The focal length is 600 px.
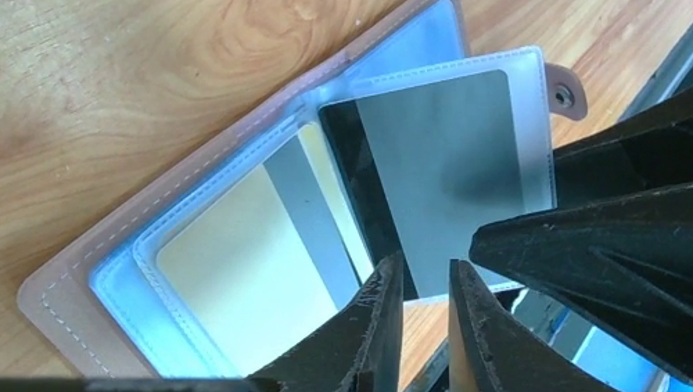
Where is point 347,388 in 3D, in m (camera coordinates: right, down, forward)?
(0.000, 0.023, 0.073)

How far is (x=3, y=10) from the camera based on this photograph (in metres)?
0.116

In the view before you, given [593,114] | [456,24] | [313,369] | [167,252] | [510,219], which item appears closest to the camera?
[313,369]

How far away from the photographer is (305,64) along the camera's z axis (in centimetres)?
17.0

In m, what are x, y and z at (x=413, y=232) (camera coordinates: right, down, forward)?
(0.021, 0.011, 0.185)

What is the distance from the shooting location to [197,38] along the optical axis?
14.5 centimetres

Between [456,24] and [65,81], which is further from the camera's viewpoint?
[456,24]

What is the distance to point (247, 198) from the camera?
0.512 feet

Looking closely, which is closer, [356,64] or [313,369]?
[313,369]

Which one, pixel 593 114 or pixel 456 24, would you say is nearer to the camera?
pixel 456 24

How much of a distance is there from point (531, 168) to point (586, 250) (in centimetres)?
2.8

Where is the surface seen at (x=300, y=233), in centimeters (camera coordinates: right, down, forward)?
(-1.2, 1.1, 17.2)

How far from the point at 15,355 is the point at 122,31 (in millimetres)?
71

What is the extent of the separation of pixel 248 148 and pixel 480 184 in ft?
0.219

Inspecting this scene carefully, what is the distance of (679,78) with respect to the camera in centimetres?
44.9

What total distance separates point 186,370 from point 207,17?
0.287 feet

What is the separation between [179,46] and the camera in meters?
0.142

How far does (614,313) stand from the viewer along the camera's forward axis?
6.68 inches

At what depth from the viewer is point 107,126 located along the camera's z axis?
0.444 ft

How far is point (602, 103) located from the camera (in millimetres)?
339

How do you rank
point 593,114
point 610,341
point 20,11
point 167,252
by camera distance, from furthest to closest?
point 610,341 → point 593,114 → point 167,252 → point 20,11

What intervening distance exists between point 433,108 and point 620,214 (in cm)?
5.7
